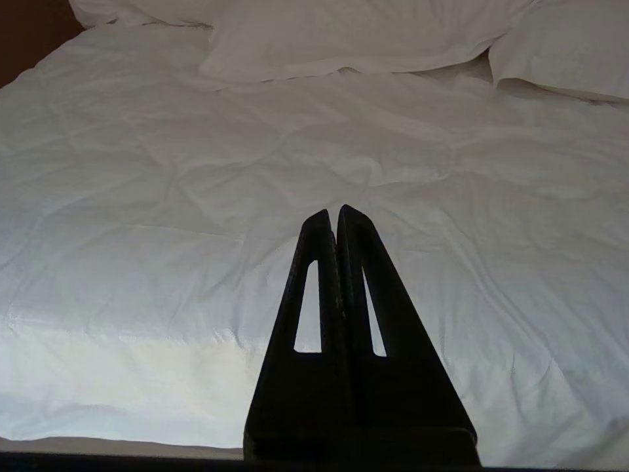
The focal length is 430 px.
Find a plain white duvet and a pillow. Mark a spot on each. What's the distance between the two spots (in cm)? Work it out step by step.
Plain white duvet: at (90, 217), depth ≈ 60.8 cm
Pillow: at (280, 38), depth ≈ 91.3 cm
Offset in the image plane ≈ 47.7 cm
Depth offset = 91.3 - 60.8 = 30.5 cm
Total distance = sqrt(offset in the image plane^2 + depth offset^2) = sqrt(47.7^2 + 30.5^2) = 56.6 cm
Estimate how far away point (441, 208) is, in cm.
60.7
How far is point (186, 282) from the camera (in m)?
0.527
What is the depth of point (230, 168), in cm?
69.0
